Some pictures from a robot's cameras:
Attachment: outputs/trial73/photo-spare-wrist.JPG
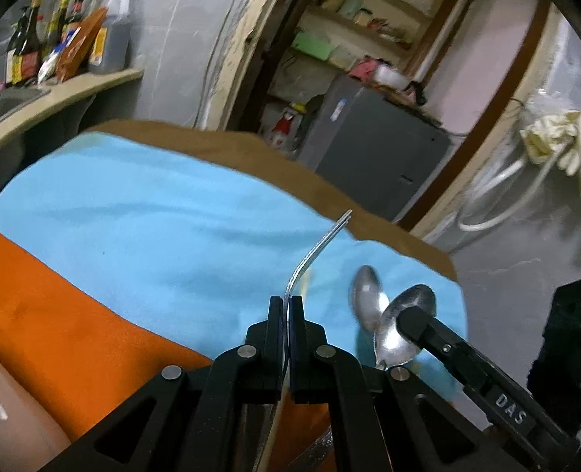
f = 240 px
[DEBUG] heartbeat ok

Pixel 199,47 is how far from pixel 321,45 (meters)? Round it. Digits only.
1.23

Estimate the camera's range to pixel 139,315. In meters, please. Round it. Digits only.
0.11

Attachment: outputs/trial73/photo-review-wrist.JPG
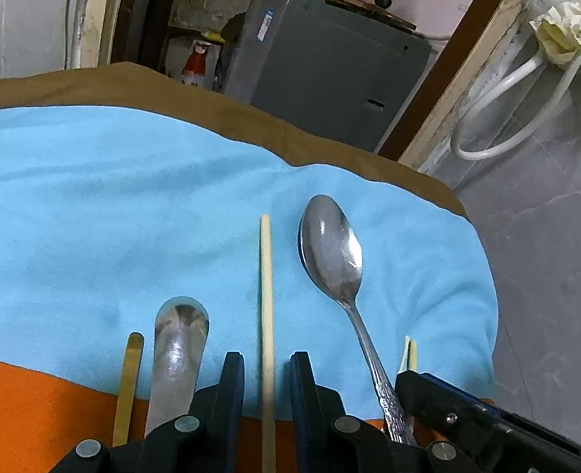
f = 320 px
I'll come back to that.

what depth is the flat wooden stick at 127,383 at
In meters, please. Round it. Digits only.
0.10

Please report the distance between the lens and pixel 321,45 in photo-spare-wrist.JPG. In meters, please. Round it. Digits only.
1.21

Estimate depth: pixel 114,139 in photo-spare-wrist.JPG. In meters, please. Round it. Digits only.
0.18

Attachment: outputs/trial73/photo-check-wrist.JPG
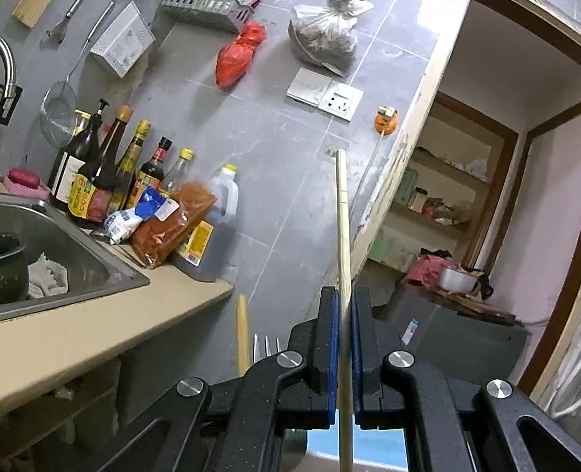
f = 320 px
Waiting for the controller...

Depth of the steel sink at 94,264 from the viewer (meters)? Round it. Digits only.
0.51

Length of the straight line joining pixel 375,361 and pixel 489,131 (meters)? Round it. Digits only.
2.31

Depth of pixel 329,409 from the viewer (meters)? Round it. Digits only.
0.07

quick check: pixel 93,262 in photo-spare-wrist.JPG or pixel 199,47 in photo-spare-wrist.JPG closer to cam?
pixel 93,262 in photo-spare-wrist.JPG

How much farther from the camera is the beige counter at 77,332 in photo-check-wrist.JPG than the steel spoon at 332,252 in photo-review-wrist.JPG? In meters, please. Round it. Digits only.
0.13

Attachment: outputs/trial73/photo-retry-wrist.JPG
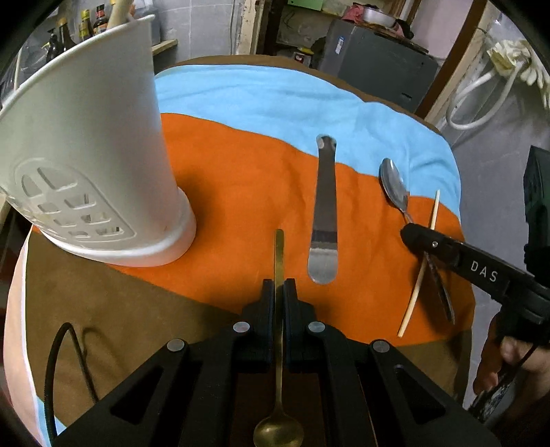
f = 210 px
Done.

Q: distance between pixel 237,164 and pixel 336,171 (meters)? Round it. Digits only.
0.09

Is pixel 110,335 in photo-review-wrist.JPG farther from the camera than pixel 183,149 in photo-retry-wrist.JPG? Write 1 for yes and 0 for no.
0

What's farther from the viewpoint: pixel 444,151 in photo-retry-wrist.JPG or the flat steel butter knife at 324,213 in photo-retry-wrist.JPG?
pixel 444,151 in photo-retry-wrist.JPG

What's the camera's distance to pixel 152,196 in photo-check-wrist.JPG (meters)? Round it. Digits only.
0.71

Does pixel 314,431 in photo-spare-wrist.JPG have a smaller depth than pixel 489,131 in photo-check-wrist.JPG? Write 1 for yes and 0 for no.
1

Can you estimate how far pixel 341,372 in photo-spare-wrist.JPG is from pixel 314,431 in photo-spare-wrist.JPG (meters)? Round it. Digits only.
0.09

